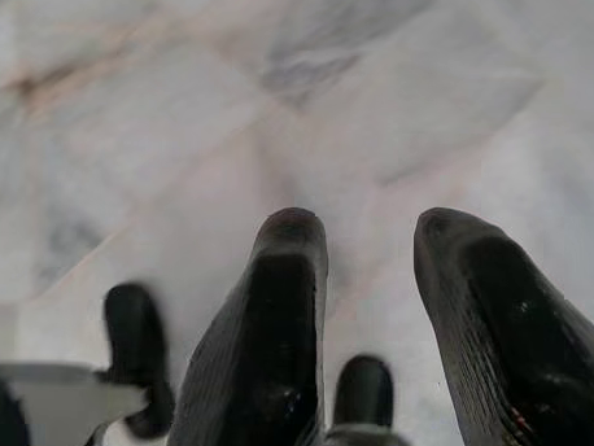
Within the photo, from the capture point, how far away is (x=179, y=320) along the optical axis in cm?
69.9

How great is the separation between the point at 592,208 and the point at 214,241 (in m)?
0.491

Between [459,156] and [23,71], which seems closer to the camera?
[459,156]

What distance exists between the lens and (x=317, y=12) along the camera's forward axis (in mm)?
730

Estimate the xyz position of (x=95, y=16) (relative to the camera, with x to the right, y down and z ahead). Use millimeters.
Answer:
(-310, -318, 796)

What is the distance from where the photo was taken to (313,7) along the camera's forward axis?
0.733 m

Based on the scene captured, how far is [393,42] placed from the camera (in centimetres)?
70.5

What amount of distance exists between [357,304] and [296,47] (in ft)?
1.189

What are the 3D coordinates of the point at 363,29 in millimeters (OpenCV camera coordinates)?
(94, -271, 714)

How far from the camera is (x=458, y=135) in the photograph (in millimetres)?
674

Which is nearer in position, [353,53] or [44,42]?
[353,53]

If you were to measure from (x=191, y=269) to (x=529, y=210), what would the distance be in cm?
44.5

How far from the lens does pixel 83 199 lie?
73.6 centimetres

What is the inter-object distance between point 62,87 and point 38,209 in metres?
0.186

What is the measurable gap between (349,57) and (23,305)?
21.97 inches

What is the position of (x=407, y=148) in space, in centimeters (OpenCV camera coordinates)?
(14.6, -9.8, 67.8)

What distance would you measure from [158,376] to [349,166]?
1.159ft

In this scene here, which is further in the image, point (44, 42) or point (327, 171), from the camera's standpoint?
point (44, 42)

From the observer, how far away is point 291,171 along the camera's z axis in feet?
2.297

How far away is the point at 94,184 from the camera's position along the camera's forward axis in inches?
29.04

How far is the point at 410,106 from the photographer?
2.248 ft
